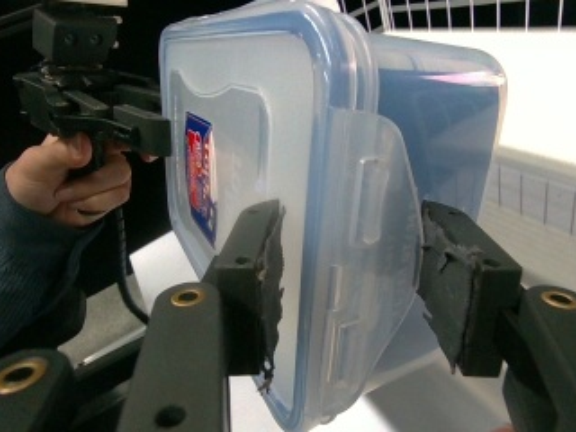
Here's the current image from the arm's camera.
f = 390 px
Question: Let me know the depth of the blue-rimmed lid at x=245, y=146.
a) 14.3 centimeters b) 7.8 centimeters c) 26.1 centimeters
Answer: a

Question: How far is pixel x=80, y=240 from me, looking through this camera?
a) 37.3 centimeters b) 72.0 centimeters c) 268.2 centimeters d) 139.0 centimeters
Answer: a

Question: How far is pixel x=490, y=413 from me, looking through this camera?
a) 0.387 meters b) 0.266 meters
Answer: b

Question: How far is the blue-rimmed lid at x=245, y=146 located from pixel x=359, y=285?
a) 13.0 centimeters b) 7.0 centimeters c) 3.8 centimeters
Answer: b

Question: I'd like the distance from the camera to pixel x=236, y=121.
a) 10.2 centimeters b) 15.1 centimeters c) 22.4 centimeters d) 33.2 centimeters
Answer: b

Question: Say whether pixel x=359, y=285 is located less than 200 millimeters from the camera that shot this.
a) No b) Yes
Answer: b

